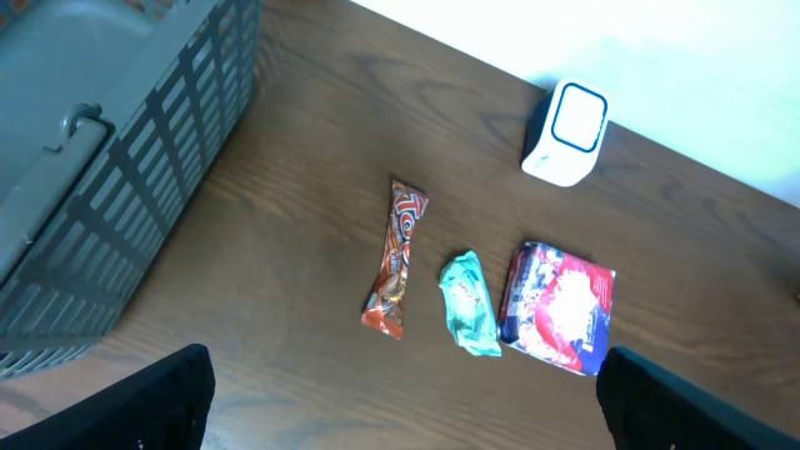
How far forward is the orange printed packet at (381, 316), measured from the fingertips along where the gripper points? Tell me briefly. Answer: The orange printed packet at (381, 316): 28.3 cm.
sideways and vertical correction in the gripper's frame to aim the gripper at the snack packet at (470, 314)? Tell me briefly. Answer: Move the gripper 7.8 cm right and 22.2 cm down.
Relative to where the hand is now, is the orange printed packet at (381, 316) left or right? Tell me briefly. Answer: Left, no doubt.
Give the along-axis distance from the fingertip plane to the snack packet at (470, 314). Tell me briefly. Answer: Looks like 30.0 cm.
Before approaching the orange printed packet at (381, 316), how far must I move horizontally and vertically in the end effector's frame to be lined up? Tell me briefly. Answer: Move 2.2 cm left and 21.2 cm down.
